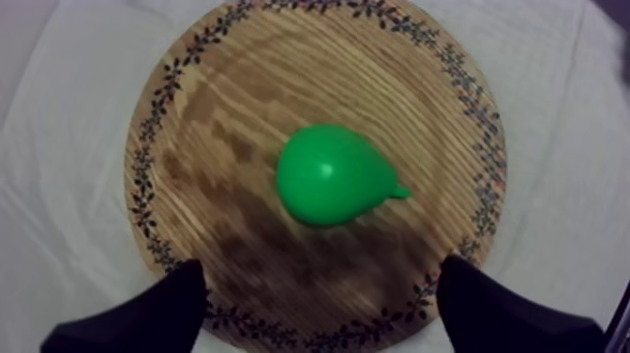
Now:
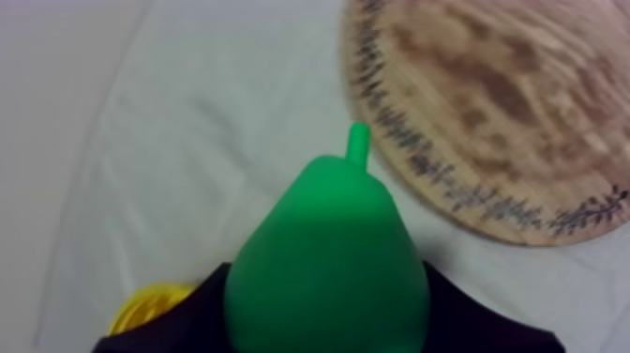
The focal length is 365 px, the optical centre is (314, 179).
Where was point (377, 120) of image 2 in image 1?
[151, 247]
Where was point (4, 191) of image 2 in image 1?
out of view
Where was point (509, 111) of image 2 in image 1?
[269, 236]
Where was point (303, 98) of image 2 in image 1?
[102, 219]
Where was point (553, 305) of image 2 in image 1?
out of view
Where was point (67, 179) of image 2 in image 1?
out of view
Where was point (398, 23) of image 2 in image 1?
[167, 151]
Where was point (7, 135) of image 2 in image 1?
out of view
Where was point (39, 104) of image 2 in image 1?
out of view
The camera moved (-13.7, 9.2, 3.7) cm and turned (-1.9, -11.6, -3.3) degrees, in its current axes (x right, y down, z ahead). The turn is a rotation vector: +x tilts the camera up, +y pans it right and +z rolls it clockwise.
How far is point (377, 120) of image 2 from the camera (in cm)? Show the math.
In image 1: (151, 247)
Lens distortion: too large to triangulate
Estimated depth ≈ 28.9 cm
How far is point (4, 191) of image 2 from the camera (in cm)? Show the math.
In image 1: out of view, so can't triangulate
Estimated depth ≈ 30.7 cm
